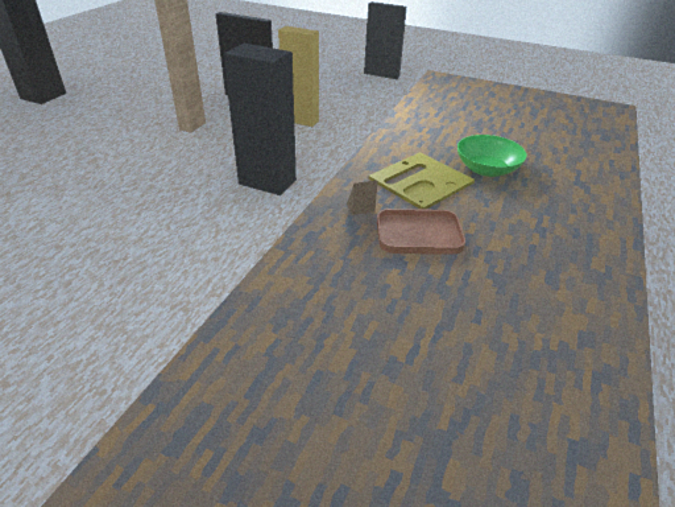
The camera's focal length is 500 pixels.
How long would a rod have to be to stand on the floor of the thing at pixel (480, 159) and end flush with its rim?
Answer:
4.0cm
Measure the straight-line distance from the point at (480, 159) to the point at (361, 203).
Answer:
36.9cm
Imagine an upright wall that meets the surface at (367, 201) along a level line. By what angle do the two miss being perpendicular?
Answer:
90 deg
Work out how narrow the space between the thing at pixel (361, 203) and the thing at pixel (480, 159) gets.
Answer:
24.8cm
